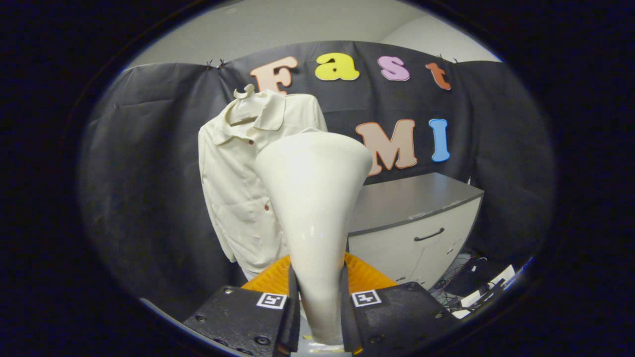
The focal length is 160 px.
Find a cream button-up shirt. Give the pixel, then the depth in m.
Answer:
(237, 183), 0.402 m

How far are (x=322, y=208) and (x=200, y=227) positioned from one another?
2.370ft

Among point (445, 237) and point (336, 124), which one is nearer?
point (445, 237)

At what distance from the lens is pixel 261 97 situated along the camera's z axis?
0.37 m

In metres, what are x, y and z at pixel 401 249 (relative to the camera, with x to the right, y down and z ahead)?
(0.223, 0.216, 0.372)

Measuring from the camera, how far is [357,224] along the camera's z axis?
375 millimetres

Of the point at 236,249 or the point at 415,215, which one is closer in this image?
the point at 415,215

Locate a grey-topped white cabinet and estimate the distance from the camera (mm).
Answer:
[421,218], 347 mm

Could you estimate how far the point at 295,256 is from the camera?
104 millimetres

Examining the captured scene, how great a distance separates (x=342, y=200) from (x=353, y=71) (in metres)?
0.91

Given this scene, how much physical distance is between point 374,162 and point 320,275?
2.490ft

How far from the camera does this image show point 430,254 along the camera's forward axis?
1.275 ft

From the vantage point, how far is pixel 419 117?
702mm

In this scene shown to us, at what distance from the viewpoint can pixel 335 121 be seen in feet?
2.40

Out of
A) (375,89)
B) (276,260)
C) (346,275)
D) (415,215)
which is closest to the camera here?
(346,275)

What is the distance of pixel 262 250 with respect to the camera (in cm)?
42.8

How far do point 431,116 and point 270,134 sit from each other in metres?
0.89

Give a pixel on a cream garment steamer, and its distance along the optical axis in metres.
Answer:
[312,208], 0.106 metres

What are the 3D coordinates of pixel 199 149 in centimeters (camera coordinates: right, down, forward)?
(-39.2, -11.8, 38.7)

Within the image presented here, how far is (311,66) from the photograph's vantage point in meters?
0.65
